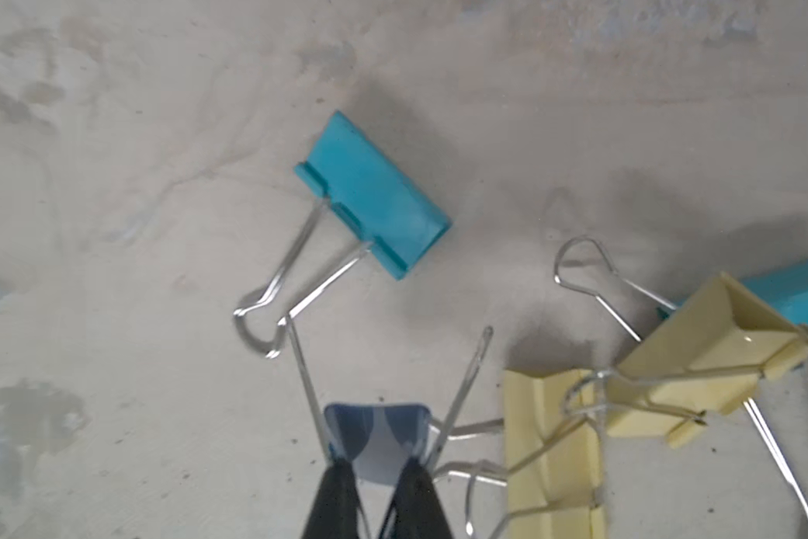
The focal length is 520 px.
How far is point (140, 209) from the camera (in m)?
0.20
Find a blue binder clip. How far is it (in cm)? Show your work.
Location: (397, 223)
Edges: (237, 330), (396, 167)
Size in pixels = sqrt((396 - 237)^2 + (330 - 167)^2) = 228 px
Real size ≈ 8.0 cm
Distance = focal length * real size / size in pixels = 520 * 8.0 / 228 = 18.2 cm
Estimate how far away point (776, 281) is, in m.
0.16
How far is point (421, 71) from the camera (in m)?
0.19
